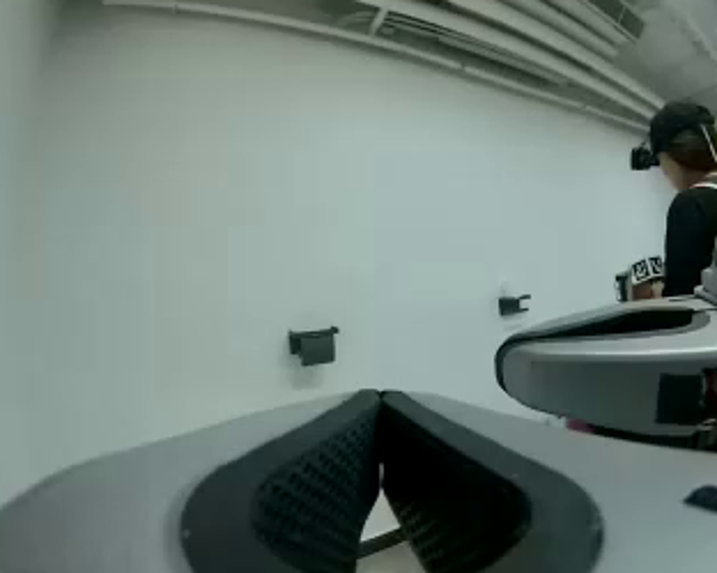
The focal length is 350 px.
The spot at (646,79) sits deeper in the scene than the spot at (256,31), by 0.91 m.
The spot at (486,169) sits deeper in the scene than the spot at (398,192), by 0.24 m.
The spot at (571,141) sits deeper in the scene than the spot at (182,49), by 1.03 m.
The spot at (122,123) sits 1.13 m from the camera.
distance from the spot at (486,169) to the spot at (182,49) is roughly 1.70 m
